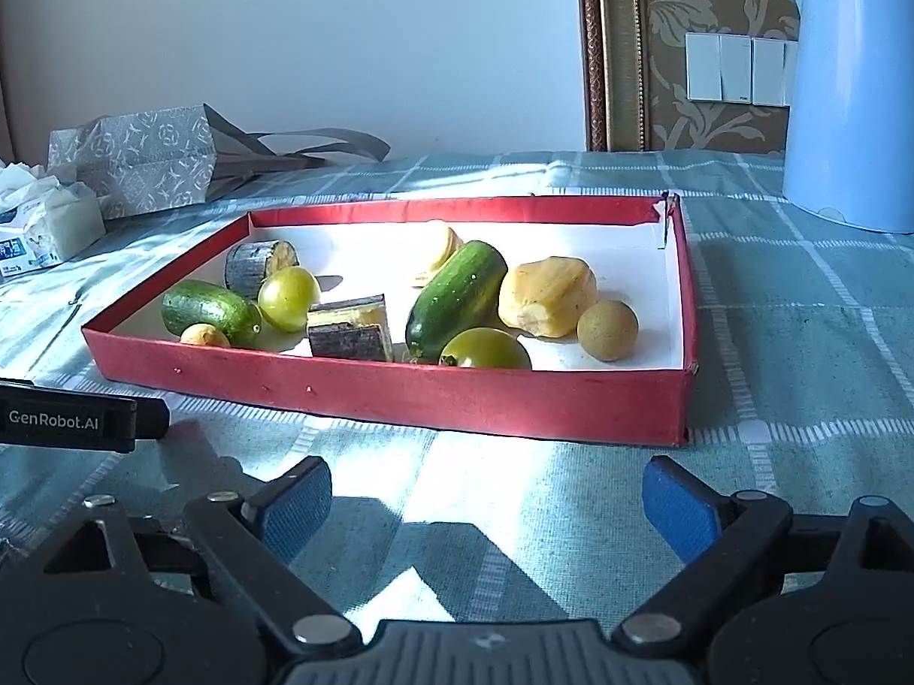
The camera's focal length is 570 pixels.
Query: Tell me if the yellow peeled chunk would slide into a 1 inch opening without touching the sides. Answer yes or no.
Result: No.
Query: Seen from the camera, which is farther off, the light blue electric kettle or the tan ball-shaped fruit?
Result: The light blue electric kettle sits farther back.
